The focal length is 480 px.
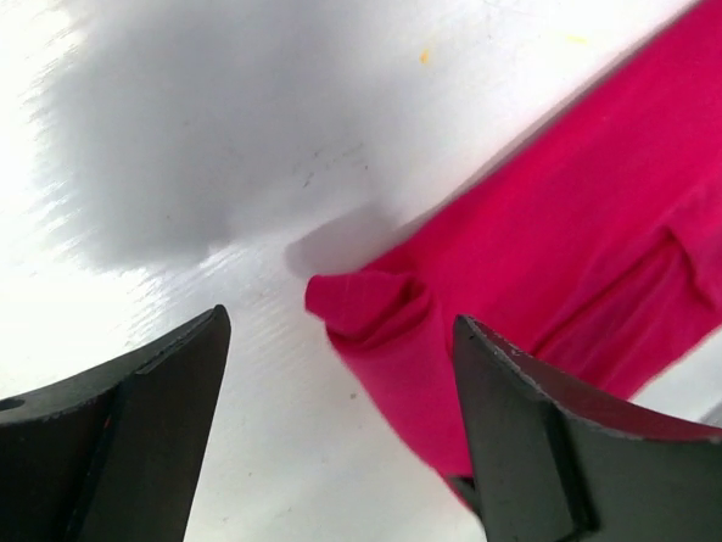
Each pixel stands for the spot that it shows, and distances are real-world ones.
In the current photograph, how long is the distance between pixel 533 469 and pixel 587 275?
19.7 cm

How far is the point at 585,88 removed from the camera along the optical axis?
20.6 cm

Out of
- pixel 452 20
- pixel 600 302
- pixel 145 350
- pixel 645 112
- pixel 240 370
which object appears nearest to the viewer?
pixel 145 350

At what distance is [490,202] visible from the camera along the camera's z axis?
0.682ft

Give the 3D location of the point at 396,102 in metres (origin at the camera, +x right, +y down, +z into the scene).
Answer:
(0.013, -0.061, 0.173)

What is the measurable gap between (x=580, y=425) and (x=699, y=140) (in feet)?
0.785

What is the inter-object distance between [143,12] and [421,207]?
119mm

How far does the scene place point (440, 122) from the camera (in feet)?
0.605

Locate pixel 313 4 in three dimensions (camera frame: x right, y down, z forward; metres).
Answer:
(-0.015, -0.083, 0.147)

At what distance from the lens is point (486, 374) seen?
112 millimetres

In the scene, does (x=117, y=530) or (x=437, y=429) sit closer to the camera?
(x=117, y=530)

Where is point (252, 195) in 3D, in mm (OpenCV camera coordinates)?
(-38, -27, 167)

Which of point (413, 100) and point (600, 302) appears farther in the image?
point (600, 302)

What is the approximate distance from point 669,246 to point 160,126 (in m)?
0.267

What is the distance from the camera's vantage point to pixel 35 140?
0.439 ft

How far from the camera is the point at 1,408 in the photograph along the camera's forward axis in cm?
7.3

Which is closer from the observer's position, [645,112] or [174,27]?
[174,27]

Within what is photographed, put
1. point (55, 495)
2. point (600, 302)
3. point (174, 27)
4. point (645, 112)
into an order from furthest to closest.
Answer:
1. point (600, 302)
2. point (645, 112)
3. point (174, 27)
4. point (55, 495)

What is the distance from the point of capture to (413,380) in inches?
8.08

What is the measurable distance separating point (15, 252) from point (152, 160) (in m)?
0.050

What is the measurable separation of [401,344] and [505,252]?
7.1cm

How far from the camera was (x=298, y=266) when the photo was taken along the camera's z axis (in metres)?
0.187

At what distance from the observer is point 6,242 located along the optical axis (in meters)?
0.142
